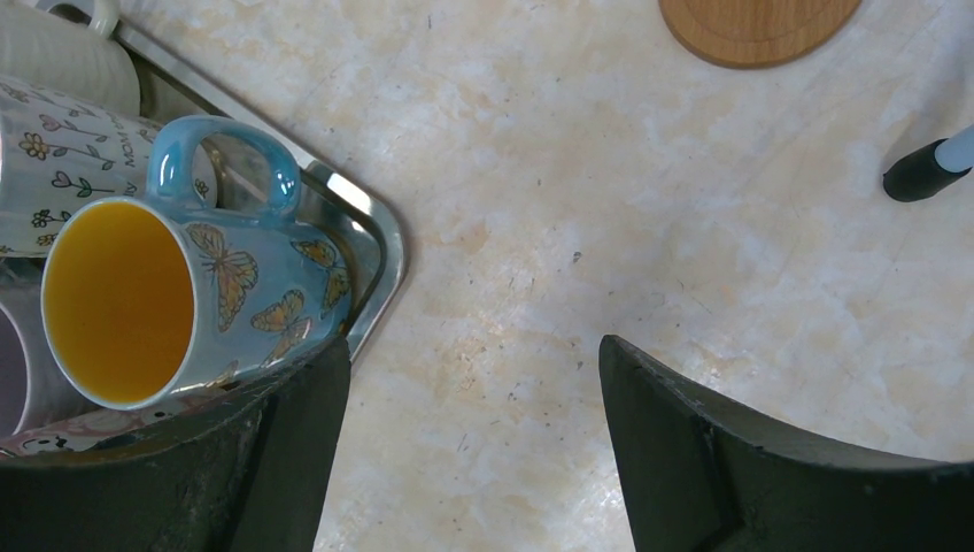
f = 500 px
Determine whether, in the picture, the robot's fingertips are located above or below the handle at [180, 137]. Below
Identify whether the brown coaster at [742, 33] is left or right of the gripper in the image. Right
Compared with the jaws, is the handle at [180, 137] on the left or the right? Left
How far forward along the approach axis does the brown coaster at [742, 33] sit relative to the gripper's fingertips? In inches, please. 6.1 inches
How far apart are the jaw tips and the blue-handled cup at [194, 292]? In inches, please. 4.5 inches
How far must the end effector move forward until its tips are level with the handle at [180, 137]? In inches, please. 3.8 inches
